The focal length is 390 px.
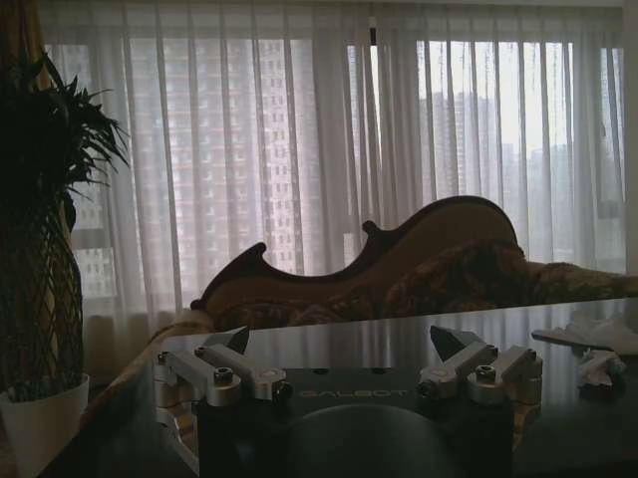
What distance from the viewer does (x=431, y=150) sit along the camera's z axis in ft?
8.725

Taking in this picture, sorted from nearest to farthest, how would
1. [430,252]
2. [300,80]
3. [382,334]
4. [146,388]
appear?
[146,388] < [382,334] < [430,252] < [300,80]

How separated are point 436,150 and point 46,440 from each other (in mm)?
2612

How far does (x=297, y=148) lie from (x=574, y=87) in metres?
2.043

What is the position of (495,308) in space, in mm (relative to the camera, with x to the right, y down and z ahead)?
(761, 283, 1691)

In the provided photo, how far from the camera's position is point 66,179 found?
169.1 centimetres

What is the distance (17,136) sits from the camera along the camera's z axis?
154.0 centimetres

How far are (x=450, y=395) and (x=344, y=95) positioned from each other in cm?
258.9

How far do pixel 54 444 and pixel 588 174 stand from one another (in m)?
3.523

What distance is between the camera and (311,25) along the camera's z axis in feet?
8.130

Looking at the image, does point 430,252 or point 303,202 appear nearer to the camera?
point 430,252

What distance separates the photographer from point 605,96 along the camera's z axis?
280.9 centimetres

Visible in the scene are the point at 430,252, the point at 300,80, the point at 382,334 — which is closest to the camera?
the point at 382,334

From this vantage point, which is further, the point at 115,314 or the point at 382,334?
the point at 115,314

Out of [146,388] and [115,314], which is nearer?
[146,388]

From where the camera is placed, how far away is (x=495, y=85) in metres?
2.698

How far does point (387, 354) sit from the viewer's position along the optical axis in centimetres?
54.0

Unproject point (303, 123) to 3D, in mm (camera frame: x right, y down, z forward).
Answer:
(-105, -759, 2503)

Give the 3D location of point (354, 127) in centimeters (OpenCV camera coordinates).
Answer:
(22.5, -75.2, 256.7)

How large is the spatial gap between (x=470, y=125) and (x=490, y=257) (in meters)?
1.286

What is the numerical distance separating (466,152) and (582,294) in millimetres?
1459

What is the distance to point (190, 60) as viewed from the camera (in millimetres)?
2388

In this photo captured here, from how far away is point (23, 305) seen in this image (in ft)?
5.443
